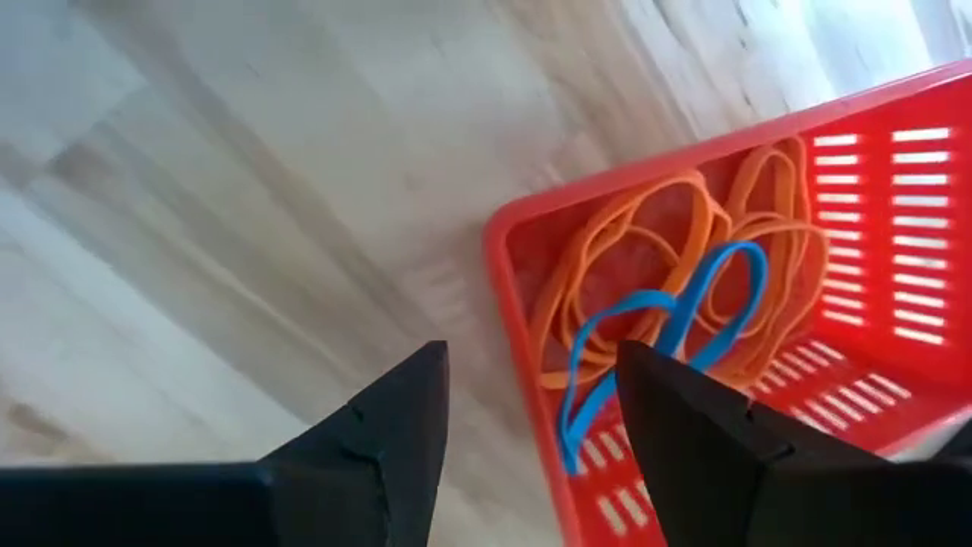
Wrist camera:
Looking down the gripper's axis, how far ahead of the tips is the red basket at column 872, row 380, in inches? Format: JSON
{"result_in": 2.4}
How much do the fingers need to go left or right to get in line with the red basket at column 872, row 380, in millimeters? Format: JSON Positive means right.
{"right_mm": 129}
